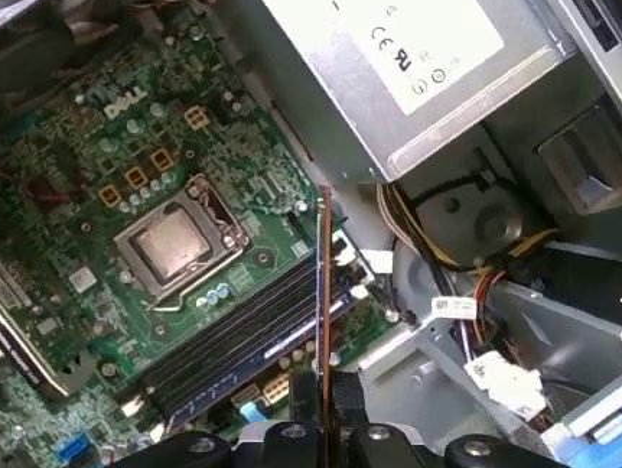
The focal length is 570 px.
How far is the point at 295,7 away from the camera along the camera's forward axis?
0.192 meters

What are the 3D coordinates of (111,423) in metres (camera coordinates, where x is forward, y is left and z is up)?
(0.341, 0.121, -0.115)

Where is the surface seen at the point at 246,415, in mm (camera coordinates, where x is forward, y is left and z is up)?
(328, 38, -104)

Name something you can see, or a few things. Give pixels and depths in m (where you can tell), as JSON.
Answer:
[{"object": "ram", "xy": [323, 286]}, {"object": "processor socket", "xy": [173, 246], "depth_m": 0.331}]

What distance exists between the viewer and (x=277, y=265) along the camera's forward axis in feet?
1.124

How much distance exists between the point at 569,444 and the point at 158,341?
22.5 cm

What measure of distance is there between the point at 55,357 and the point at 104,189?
0.099 metres

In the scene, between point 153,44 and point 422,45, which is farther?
point 153,44

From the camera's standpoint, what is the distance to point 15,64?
221mm

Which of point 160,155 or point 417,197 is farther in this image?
point 417,197

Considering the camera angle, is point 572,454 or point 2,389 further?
point 2,389

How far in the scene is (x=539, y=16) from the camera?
7.89 inches

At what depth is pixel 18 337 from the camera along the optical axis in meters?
0.261

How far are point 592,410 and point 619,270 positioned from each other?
0.072 meters

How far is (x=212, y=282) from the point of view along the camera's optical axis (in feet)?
1.113

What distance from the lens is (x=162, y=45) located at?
1.069ft

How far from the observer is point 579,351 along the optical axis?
10.31 inches

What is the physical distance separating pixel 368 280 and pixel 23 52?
22.3 centimetres
